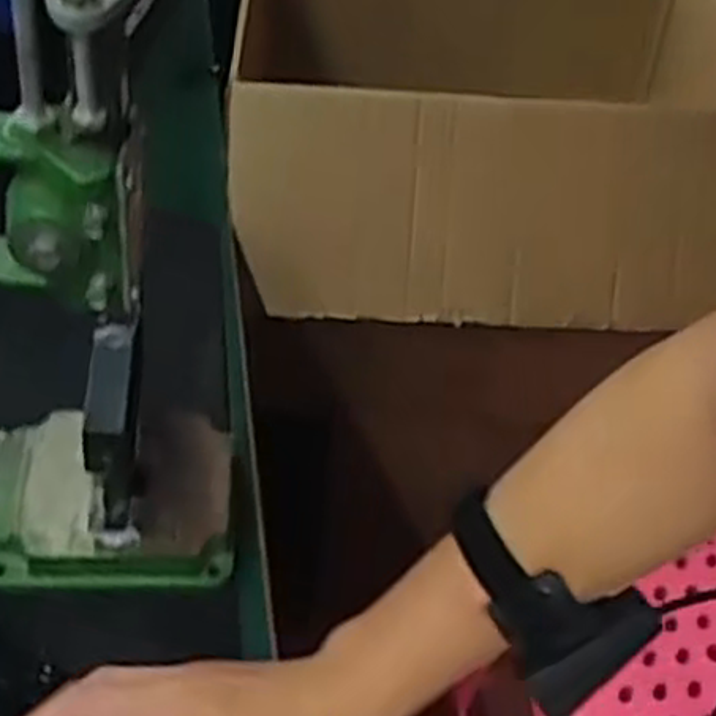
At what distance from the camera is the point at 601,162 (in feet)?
2.926

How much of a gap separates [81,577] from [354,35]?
0.908m

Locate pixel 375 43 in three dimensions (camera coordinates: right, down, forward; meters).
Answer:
(0.023, -0.403, 1.374)

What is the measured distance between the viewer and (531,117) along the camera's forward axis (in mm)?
890

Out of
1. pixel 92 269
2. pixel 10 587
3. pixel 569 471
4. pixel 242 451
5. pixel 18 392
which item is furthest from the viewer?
pixel 18 392

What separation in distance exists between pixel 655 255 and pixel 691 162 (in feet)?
0.278

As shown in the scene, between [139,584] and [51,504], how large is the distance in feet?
0.228

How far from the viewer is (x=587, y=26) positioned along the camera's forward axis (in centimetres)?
142.5

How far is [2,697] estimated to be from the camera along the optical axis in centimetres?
59.5

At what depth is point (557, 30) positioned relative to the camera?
1.426 metres

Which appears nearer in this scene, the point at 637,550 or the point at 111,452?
the point at 637,550

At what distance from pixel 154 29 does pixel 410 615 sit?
2.540ft

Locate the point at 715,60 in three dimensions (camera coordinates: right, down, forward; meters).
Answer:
(0.536, -0.446, 1.605)

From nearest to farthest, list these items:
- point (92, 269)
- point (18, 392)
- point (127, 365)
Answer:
point (92, 269) → point (127, 365) → point (18, 392)

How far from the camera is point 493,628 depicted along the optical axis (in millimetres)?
479

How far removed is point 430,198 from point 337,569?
0.417 metres

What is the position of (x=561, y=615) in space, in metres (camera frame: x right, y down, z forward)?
(0.088, 0.110, 0.480)

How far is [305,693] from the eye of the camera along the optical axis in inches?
19.45

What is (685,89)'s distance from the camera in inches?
64.36

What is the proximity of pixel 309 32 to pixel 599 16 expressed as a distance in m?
0.388

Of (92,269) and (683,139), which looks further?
(683,139)

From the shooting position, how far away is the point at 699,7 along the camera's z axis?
1.470 m

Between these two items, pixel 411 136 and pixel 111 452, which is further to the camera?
pixel 411 136
